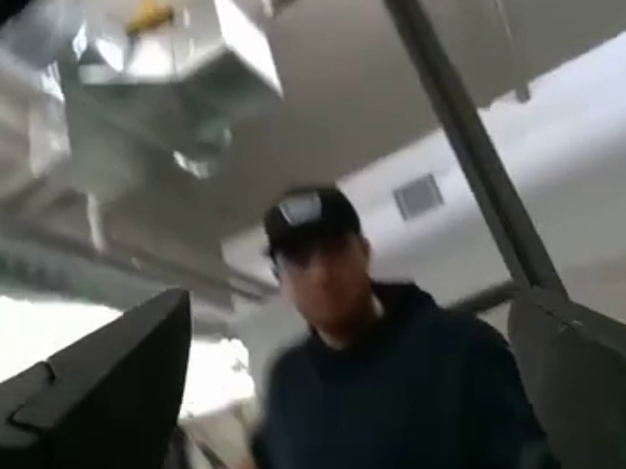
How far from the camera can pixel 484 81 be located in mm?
2489

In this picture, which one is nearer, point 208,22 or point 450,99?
point 450,99

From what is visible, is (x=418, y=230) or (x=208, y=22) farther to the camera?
(x=418, y=230)

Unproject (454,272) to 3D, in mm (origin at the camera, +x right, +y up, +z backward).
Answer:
(713, -191, -2906)

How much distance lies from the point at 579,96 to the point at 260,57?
131.2cm

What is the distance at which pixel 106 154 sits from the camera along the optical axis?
7.491 feet

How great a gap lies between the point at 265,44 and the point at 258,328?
193.3 cm

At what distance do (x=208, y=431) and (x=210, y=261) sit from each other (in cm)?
129.0

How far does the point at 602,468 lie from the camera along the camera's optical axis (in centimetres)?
8.1

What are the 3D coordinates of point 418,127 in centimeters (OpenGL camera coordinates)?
(55.8, 56.5, -301.5)

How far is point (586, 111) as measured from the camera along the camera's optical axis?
2275mm

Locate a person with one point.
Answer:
[378, 409]

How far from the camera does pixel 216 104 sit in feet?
6.74

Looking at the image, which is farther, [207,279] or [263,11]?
[207,279]

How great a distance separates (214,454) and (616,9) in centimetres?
231.4

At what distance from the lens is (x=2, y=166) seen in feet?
9.77

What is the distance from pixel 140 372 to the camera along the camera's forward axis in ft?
0.26

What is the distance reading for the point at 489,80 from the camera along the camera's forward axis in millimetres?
2479
